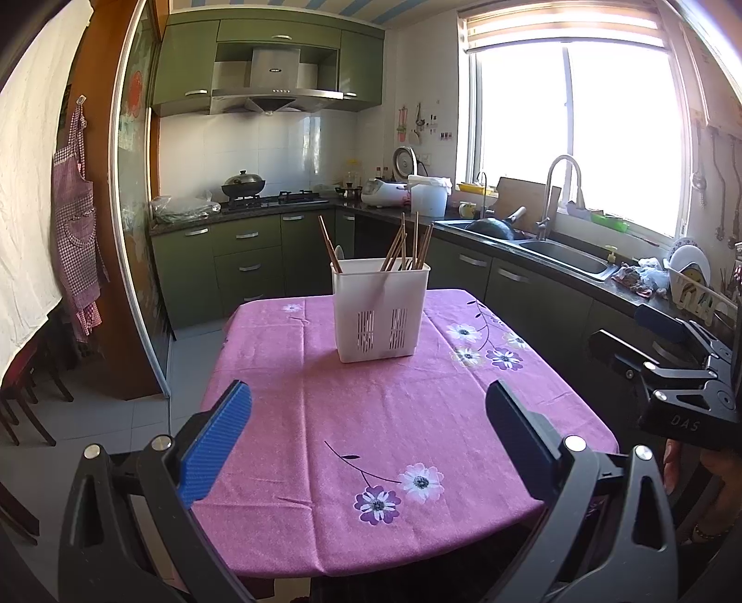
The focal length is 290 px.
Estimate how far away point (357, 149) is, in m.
2.313
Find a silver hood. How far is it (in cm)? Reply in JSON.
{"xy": [274, 88], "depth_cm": 142.2}
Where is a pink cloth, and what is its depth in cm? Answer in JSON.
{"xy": [287, 507], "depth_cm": 23.2}
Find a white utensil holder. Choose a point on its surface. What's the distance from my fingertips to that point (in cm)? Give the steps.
Where the fingertips would meet: pixel (367, 379), depth ≈ 13.1 cm
White utensil holder: pixel (377, 306), depth ≈ 42.5 cm
Forward = object depth - fingertip depth = 42.5 - 13.1 = 29.4 cm
Right of the fingertips ≈ 1.4 cm
Down from the fingertips ≈ -3.2 cm
Total distance = √(forward² + right² + down²) = √(29.4² + 1.4² + (-3.2)²) = 29.6 cm
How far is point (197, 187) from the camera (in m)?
1.776
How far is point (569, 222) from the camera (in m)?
1.098
